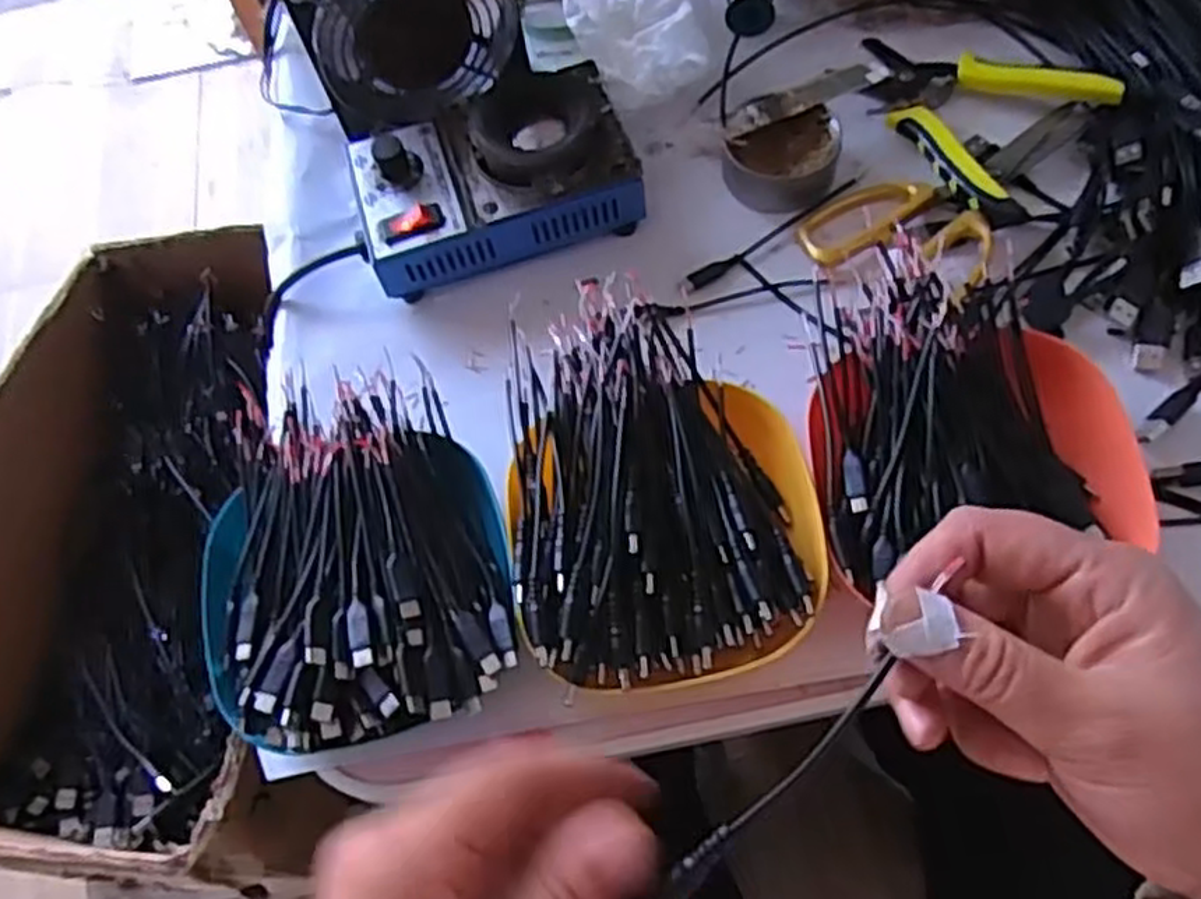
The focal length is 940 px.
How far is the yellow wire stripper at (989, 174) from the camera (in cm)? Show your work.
Opposite edges: (862, 44), (1125, 84)
Real size: about 14.7 cm
Size in the image = sqrt((1125 - 862)^2 + (84 - 44)^2) = 266 px
Depth = focal length * real size / size in the image = 940 * 14.7 / 266 = 51.9 cm
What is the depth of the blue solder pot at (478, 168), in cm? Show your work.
Opposite edges: (359, 219), (627, 136)
Real size: about 15.4 cm
Size in the image = sqrt((627 - 359)^2 + (219 - 136)^2) = 281 px
Depth = focal length * real size / size in the image = 940 * 15.4 / 281 = 51.5 cm
